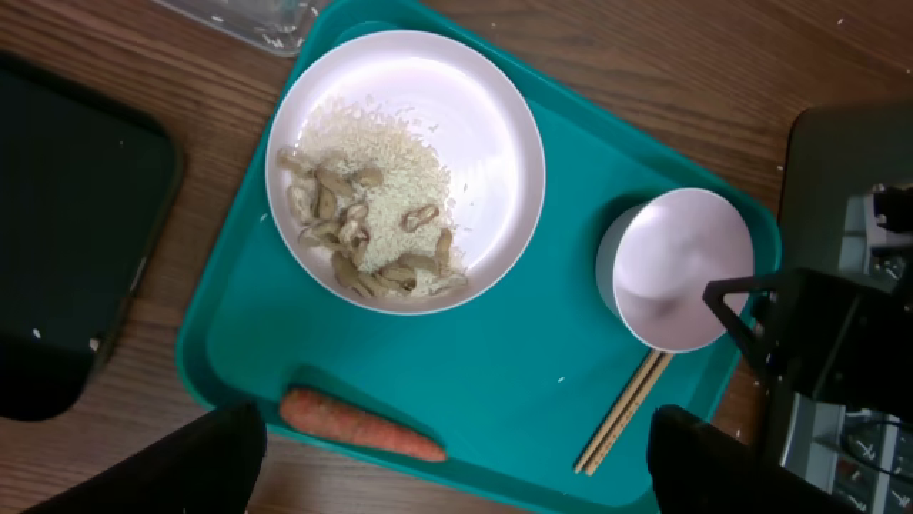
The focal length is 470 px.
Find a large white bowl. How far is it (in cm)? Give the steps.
Location: (417, 70)
Endpoints: (405, 32), (405, 313)
Apparent size = 313 - 32 = 281 px
Actual size ~ 18.4 cm
Depth = focal length * actual size / apparent size = 470 * 18.4 / 281 = 30.8 cm
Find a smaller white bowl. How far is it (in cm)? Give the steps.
Location: (676, 247)
Endpoints: (623, 322), (735, 210)
Apparent size = sqrt((735 - 623)**2 + (322 - 210)**2) = 158 px
Actual size ~ 11.6 cm
Depth = focal length * actual size / apparent size = 470 * 11.6 / 158 = 34.5 cm
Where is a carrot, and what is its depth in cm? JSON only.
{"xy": [315, 413], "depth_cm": 30.4}
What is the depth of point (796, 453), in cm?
37.9
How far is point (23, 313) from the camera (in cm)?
28.4
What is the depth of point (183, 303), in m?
0.306
